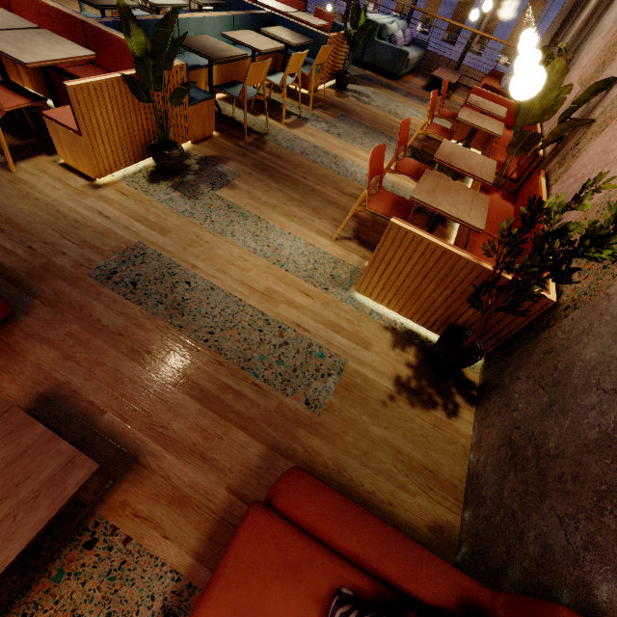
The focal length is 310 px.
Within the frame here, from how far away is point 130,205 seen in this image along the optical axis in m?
2.83

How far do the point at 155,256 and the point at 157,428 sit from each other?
140 cm

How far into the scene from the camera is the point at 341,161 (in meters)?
4.31

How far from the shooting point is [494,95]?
5.44 metres

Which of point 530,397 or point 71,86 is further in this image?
point 71,86

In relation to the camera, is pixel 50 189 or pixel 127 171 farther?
pixel 127 171

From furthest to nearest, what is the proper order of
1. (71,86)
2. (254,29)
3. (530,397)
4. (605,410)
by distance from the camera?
(254,29) → (71,86) → (530,397) → (605,410)

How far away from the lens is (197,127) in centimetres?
367

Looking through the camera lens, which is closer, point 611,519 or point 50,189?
point 611,519

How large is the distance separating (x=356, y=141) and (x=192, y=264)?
3639mm

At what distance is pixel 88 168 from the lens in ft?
9.40

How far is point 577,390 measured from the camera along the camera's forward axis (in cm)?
152

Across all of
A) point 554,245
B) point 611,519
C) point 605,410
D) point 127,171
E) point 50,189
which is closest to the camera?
point 611,519

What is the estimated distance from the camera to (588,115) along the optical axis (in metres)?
3.24

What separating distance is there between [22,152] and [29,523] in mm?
3349

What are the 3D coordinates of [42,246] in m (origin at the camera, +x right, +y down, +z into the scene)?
(-2.02, -0.47, 2.35)

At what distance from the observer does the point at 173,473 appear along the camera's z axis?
1650 millimetres

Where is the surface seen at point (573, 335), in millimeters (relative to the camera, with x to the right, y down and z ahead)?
(1505, 151, 1755)

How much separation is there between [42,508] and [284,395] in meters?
1.24

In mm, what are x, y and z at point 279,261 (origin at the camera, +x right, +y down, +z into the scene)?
(-268, -427, 2816)

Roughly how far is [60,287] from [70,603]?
180 cm

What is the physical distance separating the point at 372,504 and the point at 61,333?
2191mm

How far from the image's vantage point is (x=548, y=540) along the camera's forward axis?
127 cm
